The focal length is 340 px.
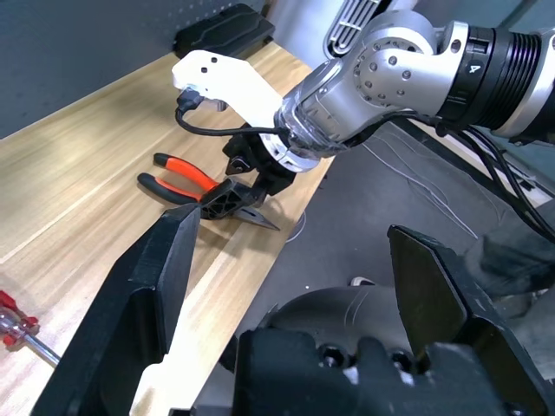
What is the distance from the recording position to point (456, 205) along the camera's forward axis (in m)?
1.665

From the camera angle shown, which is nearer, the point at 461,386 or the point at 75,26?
the point at 461,386

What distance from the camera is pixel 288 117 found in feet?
0.927

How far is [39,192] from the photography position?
33.1 cm

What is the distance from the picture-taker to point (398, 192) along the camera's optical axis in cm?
151.5

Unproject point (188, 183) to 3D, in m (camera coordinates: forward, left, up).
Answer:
(0.398, 0.100, 0.030)

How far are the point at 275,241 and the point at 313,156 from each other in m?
0.128

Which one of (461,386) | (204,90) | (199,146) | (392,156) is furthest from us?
(392,156)

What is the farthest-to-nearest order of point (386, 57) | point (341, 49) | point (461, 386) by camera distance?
1. point (341, 49)
2. point (386, 57)
3. point (461, 386)

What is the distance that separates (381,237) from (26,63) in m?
1.217

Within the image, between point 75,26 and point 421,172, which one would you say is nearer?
point 75,26

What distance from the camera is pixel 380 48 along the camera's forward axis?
21.8 cm

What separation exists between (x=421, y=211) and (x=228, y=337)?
54.85 inches

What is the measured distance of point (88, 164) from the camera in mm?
367

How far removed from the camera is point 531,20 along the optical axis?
5.014 ft

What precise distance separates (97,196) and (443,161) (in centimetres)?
185.9

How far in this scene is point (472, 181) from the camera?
71.83 inches

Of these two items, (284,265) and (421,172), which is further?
(421,172)

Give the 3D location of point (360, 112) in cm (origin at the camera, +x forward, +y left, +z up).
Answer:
(25.0, -6.2, 7.1)

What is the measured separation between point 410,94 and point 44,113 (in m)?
0.350

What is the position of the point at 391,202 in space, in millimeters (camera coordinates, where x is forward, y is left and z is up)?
(1461, -496, 30)

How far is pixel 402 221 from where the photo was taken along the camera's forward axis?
1418 mm

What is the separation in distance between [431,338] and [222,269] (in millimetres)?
272
